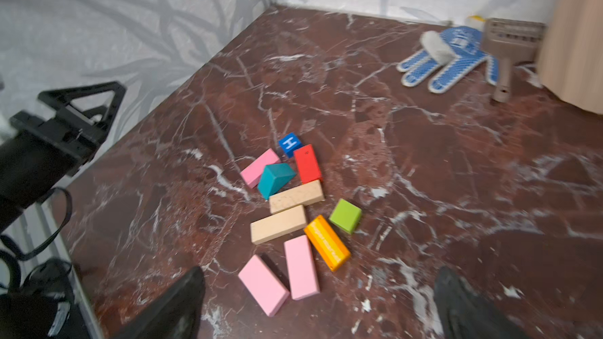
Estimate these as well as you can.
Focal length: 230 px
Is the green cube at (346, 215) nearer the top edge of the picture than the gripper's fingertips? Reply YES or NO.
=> YES.
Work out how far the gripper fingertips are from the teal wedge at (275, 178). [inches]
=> That's about 9.8in.
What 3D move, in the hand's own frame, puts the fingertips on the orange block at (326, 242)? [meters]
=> Move the gripper 0.014m right, 0.137m down and 0.138m forward.
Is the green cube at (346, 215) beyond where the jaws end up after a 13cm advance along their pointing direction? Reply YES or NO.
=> YES
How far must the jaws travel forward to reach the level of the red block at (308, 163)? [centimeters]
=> Roughly 23.8cm.
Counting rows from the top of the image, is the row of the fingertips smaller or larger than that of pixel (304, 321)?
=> The row number is smaller for the fingertips.
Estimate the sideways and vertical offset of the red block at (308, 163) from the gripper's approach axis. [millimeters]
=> In the end effector's frame, pointing the fingers straight at the red block at (308, 163) calls for a shift of 11mm left and 93mm down.
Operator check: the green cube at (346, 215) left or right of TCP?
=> That's right.
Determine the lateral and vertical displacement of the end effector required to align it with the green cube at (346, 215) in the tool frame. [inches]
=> To line the gripper up with the green cube at (346, 215) in its own frame, it should move 1.6in right and 4.7in down.
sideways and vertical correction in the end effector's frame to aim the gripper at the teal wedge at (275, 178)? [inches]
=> In the end effector's frame, pointing the fingers straight at the teal wedge at (275, 178) calls for a shift of 2.3in left and 4.1in down.
